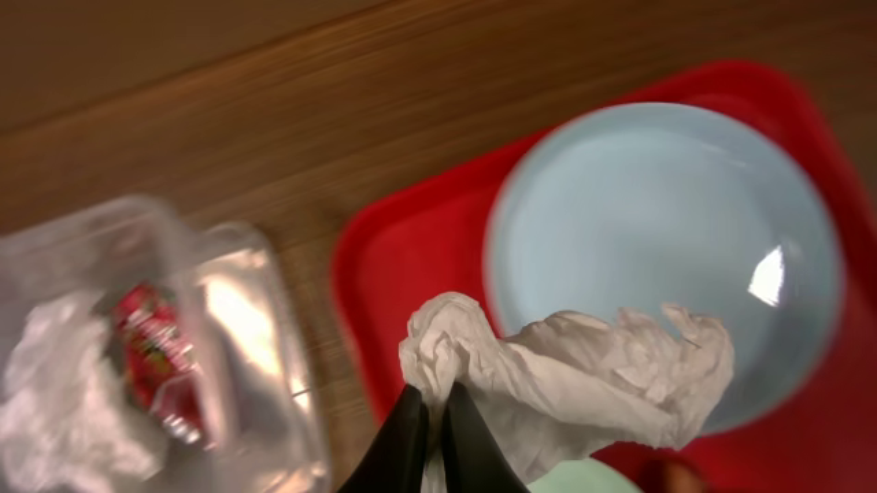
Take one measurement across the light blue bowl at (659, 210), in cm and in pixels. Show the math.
Real size ≈ 18.8 cm
Edges: (513, 174), (832, 331)
Size in pixels = √((832 - 513)² + (331 - 174)²) = 356 px
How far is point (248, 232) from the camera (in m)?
0.293
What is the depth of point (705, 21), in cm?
27.9
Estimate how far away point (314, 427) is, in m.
0.276
